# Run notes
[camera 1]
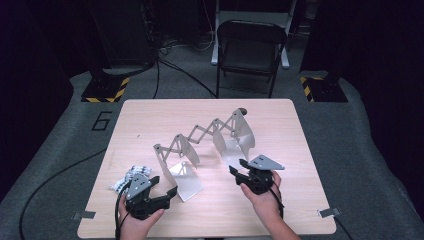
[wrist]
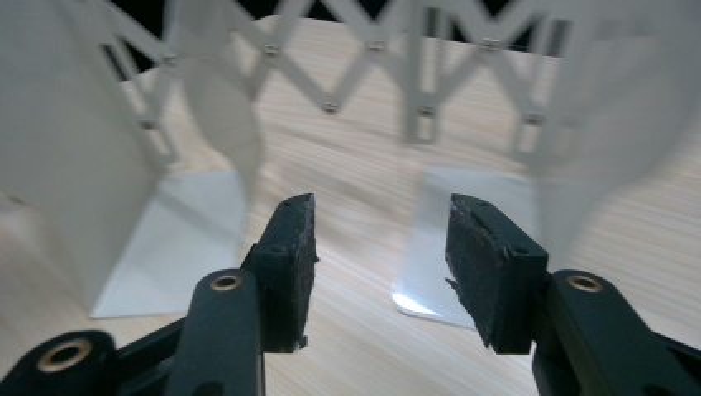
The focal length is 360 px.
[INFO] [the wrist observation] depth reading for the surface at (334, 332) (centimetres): 20.5
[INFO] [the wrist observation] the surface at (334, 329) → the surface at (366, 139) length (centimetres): 18.7
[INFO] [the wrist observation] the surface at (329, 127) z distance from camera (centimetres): 35.7
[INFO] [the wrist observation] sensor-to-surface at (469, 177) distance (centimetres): 28.9
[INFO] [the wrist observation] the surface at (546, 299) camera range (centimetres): 7.0
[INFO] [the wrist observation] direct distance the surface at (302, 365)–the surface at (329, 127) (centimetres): 22.9
